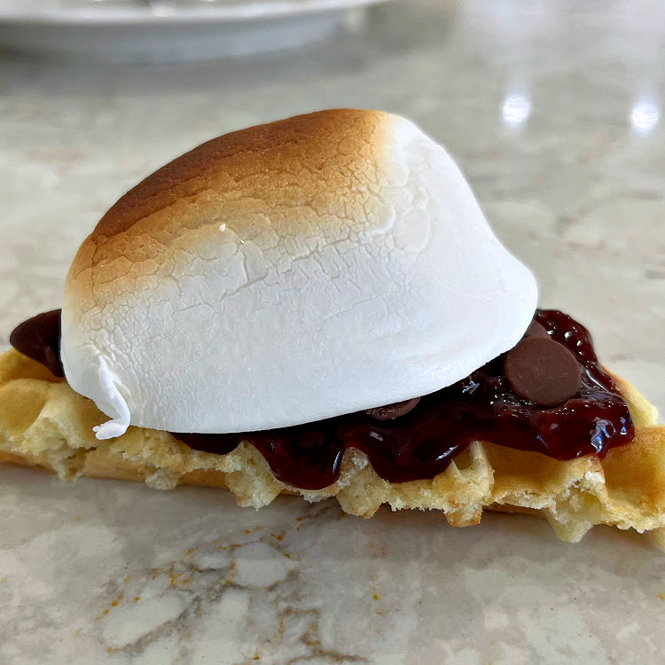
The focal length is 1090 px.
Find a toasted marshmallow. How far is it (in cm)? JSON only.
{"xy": [289, 280], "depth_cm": 11.5}
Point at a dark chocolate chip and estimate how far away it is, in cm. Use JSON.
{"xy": [542, 371], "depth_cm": 12.2}
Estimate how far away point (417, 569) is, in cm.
12.3
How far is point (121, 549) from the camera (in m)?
0.125
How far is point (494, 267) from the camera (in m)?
0.123
